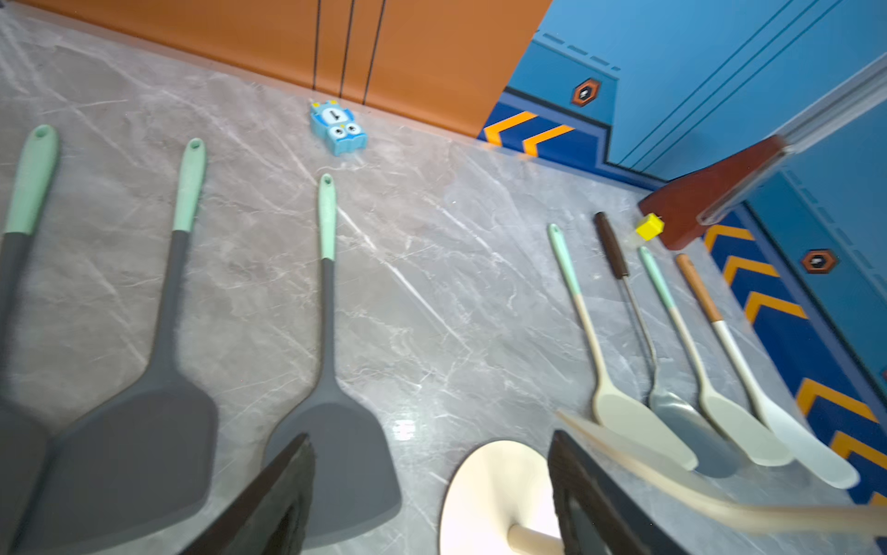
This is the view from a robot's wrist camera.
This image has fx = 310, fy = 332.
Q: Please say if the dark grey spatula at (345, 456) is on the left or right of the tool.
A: Left for the dark grey spatula at (345, 456).
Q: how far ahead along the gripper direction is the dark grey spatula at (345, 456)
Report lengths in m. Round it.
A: The dark grey spatula at (345, 456) is 0.09 m ahead.
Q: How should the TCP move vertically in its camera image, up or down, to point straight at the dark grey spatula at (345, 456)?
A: Down from the camera's view.
